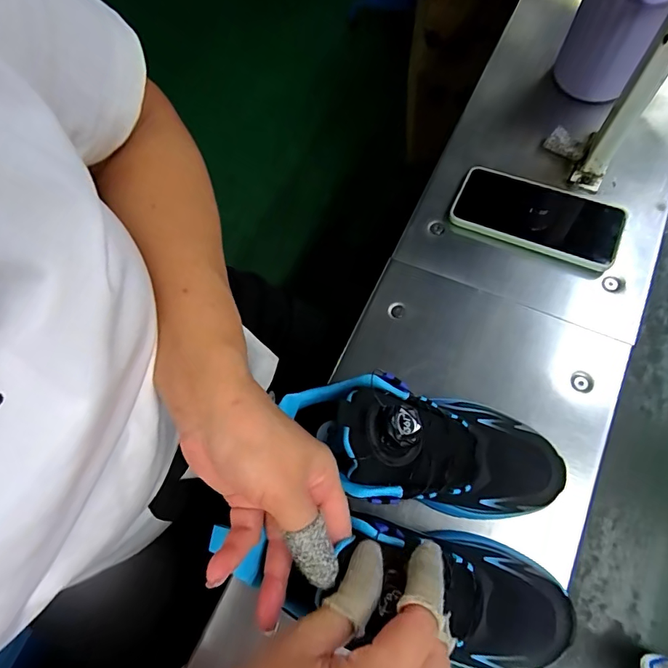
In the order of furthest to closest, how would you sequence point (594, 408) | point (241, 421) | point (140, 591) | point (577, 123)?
point (140, 591) → point (577, 123) → point (594, 408) → point (241, 421)

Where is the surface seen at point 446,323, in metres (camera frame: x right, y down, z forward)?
(0.108, -0.009, 0.424)

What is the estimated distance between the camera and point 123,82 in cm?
22.6

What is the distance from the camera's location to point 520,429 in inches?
13.39

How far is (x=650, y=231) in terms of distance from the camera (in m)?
0.453

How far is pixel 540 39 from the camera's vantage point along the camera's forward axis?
0.591 metres

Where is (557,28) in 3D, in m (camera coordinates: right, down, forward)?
(0.297, -0.406, 0.590)

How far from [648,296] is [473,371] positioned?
19.9 cm

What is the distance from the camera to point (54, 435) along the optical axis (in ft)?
0.574

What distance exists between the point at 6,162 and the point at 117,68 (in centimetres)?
10.3

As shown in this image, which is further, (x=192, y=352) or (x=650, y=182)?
(x=650, y=182)

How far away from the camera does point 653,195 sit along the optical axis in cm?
46.0

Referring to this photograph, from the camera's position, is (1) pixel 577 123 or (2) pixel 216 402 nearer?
(2) pixel 216 402

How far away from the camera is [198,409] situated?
0.231m

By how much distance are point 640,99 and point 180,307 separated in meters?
0.428

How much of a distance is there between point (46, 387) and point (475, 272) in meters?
0.381

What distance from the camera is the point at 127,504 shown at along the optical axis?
27.8cm

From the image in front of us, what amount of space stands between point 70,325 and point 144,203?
0.381 ft

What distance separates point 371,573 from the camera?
0.772 feet

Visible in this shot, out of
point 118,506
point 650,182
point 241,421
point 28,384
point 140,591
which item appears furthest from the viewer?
point 140,591

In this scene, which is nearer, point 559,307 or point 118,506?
point 118,506

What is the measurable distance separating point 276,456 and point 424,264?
29.2 centimetres

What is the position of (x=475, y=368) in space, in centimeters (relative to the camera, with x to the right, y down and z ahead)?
(13.0, 3.2, 40.6)
